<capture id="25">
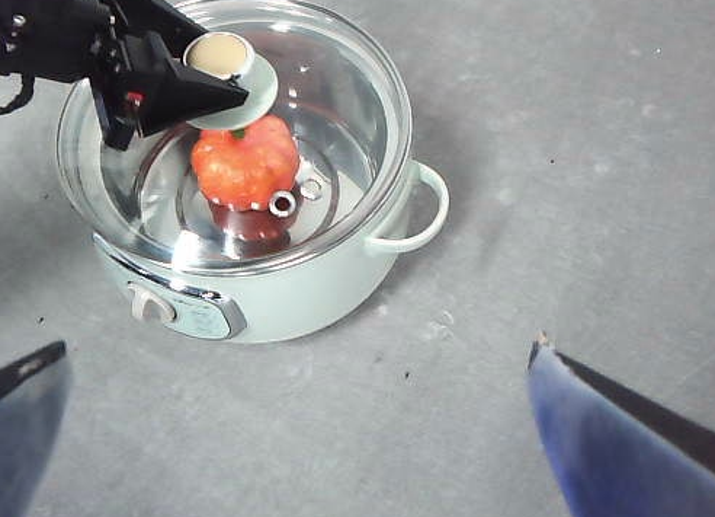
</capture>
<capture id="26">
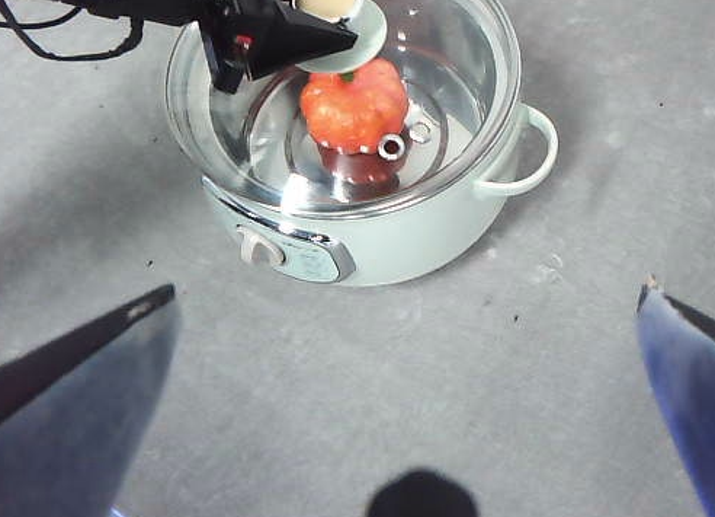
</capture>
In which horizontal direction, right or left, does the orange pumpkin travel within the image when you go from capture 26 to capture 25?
Left.
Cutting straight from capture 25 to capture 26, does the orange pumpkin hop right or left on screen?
Right.
